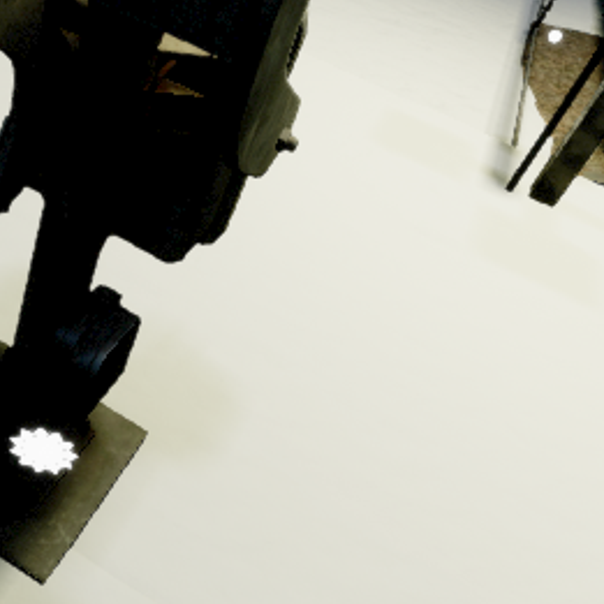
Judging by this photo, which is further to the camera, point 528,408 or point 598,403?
point 598,403

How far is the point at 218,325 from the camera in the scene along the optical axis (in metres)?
3.42

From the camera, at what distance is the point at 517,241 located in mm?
5101

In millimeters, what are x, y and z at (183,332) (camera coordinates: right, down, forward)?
(-531, 128, 3272)

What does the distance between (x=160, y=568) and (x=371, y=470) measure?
40.0 inches

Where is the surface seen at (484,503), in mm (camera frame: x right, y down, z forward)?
(686, 781, 3295)

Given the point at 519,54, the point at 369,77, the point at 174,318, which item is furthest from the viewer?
the point at 519,54

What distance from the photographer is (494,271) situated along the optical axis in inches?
185

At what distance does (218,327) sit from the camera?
3409 mm

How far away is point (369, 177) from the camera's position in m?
5.04

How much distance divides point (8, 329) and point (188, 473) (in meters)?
0.93

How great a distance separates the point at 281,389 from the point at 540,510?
3.69 feet

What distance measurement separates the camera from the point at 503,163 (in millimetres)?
6028

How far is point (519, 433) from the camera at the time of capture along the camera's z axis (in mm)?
3719

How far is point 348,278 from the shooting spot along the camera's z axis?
4096 millimetres

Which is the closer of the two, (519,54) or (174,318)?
(174,318)

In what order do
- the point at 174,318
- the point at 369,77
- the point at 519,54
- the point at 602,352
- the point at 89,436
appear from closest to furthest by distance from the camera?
the point at 89,436
the point at 174,318
the point at 602,352
the point at 369,77
the point at 519,54

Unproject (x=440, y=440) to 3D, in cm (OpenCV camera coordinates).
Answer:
(55, 57, 345)

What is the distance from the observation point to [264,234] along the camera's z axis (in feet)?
13.4

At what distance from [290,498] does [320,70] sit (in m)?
4.29

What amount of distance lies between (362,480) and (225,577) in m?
0.77

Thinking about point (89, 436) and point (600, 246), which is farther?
point (600, 246)

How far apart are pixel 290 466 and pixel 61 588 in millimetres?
1042
